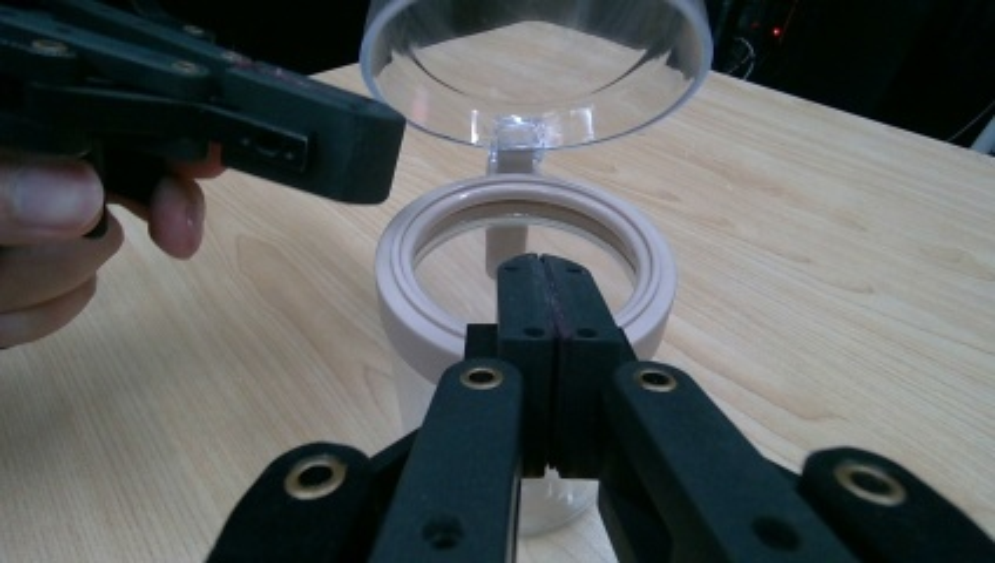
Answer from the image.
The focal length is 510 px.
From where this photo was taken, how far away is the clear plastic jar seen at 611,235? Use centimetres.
15.0
